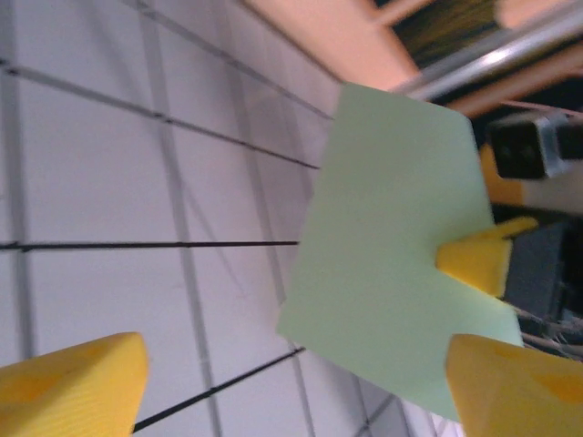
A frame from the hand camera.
Measured along the approach axis, the fingertips are short of the green paper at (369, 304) by 11 cm.
I need to move sideways to line up with the green paper, and the move is 5 cm to the right.
